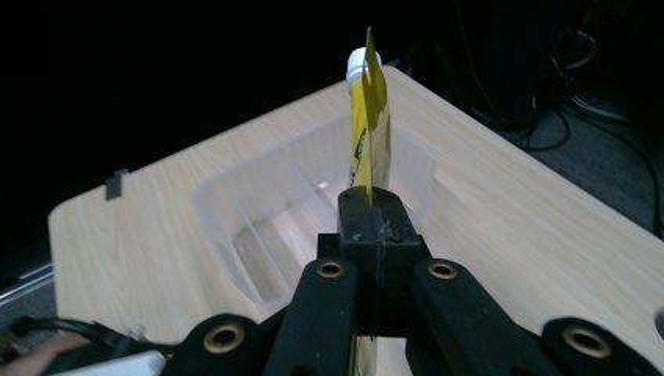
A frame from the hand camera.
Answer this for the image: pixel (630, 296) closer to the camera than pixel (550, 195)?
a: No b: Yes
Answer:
b
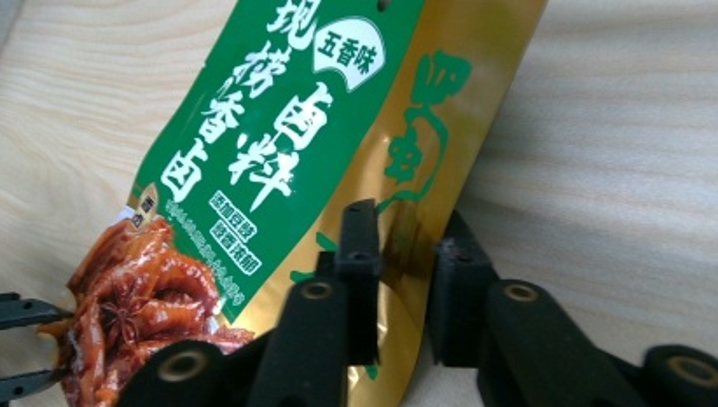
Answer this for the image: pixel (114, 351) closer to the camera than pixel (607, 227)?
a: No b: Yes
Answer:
a
